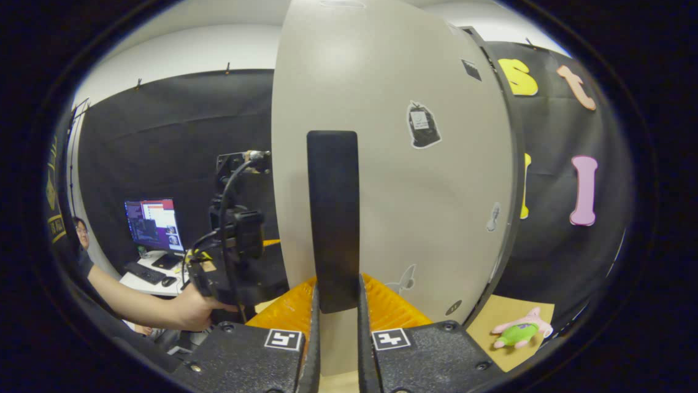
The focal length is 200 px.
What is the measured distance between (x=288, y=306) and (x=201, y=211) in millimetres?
1331

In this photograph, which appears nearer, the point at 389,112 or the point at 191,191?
the point at 389,112

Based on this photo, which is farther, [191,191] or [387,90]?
[191,191]

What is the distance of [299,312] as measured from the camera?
0.082 m

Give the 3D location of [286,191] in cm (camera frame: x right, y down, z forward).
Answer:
(-3.9, -0.4, 12.1)

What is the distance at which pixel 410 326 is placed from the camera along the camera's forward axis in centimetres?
6.8

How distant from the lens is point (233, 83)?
937 mm

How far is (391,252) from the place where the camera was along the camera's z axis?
162 millimetres

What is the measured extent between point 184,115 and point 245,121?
0.471m

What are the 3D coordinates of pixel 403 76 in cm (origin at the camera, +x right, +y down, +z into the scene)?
(5.0, -12.0, 14.0)

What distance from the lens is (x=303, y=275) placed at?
12.9 cm

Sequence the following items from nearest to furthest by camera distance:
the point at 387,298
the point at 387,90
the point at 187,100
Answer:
the point at 387,298 < the point at 387,90 < the point at 187,100

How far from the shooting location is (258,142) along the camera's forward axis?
44.83 inches

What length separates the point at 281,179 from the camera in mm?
119

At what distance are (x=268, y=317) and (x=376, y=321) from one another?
0.053m

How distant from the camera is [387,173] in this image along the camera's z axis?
0.486ft

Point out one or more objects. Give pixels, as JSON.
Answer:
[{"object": "desk", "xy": [157, 289]}]
